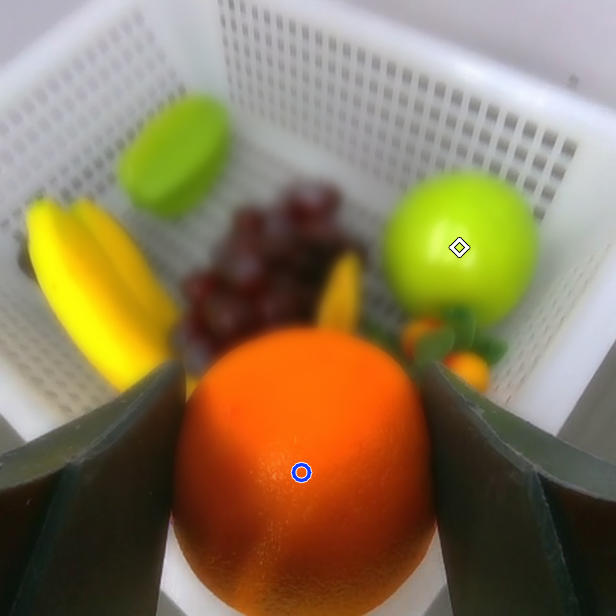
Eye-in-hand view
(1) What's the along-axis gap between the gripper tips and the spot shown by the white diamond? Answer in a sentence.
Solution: Measured along the approach axis, the fingertips are short of the spot shown by the white diamond by 0.094 m.
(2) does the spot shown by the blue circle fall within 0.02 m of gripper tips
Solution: No.
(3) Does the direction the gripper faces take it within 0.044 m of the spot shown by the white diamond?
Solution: No.
